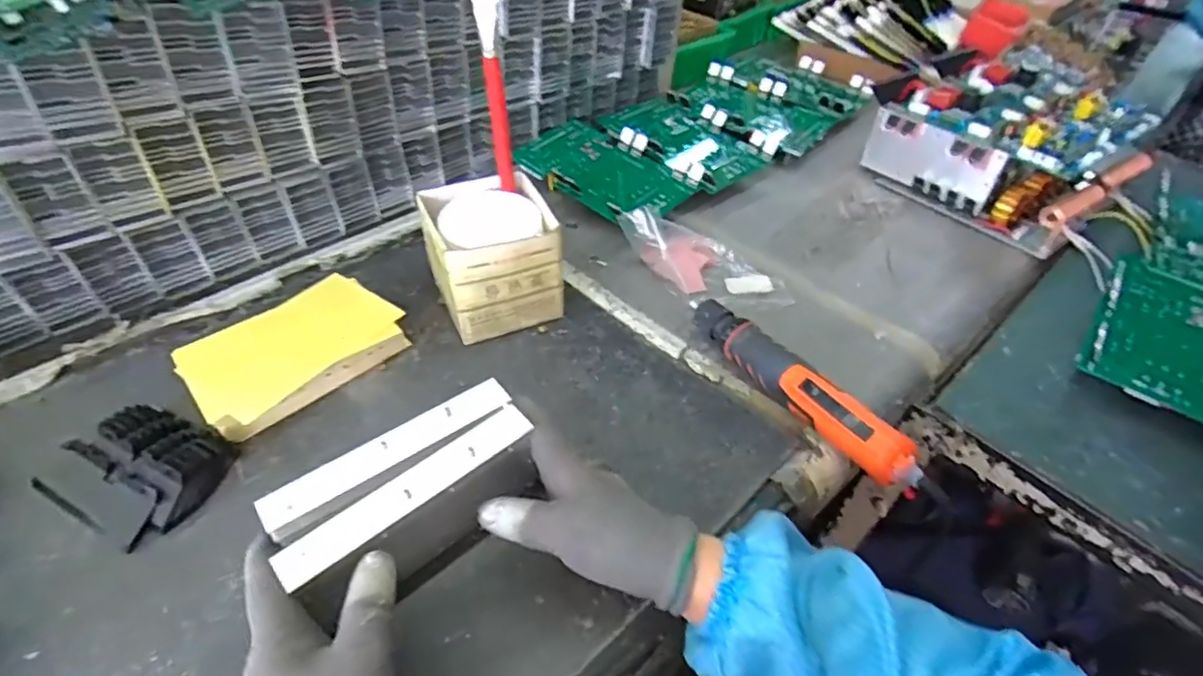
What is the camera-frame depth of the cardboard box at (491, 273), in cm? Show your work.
Edge pixels: (479, 178), (512, 332)
Physical size across the line of sight ≈ 15.7 cm
Size in pixels = √((512 − 479)² + (332 − 178)²) = 157 px
Focal length ≈ 590 px
Depth = focal length × physical size / size in pixels = 590 × 15.7 / 157 = 59.0 cm
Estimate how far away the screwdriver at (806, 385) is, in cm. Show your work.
Edge pixels: (698, 304), (919, 480)
Physical size across the line of sight ≈ 25.0 cm
Size in pixels = √((919 − 698)² + (480 − 304)²) = 283 px
Depth = focal length × physical size / size in pixels = 590 × 25.0 / 283 = 52.1 cm
